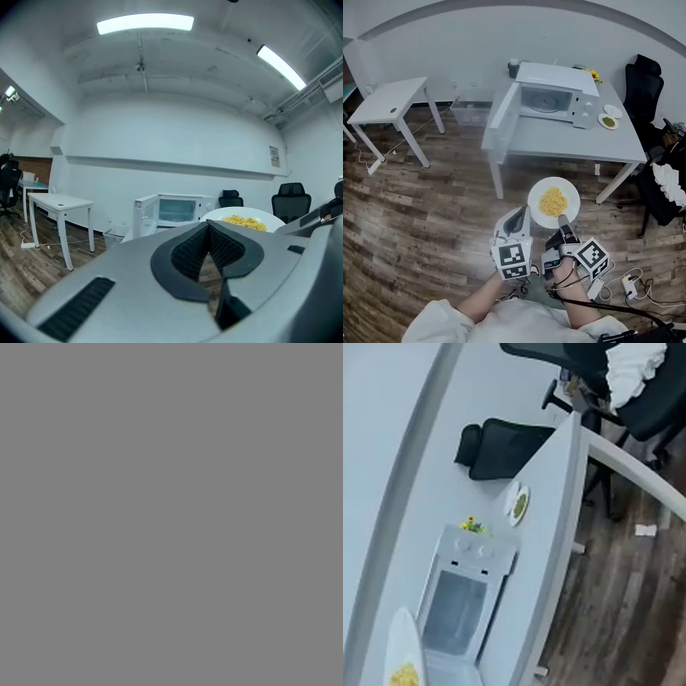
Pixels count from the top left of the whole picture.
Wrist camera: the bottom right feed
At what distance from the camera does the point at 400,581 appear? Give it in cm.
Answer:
151.7
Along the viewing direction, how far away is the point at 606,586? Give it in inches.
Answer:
55.4
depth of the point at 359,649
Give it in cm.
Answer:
125.5
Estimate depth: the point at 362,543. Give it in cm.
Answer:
140.4
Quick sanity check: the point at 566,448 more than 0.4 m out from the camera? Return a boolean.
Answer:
true
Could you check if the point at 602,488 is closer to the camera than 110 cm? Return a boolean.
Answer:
false
